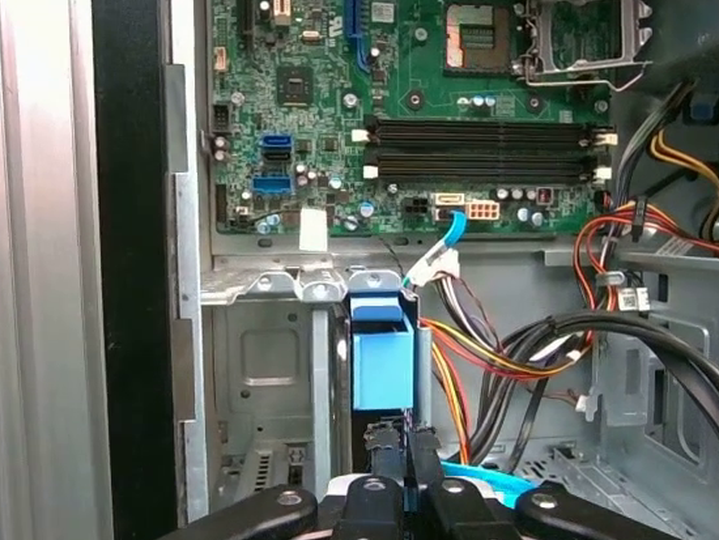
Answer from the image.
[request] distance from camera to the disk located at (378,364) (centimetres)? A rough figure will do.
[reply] 18
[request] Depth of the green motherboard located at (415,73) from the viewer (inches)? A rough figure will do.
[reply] 12
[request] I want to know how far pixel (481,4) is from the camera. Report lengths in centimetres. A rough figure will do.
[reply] 31
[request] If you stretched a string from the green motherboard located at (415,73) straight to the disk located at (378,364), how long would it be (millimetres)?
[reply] 204
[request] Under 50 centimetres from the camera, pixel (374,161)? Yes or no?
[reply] yes
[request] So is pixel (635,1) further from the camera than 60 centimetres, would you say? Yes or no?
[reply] no
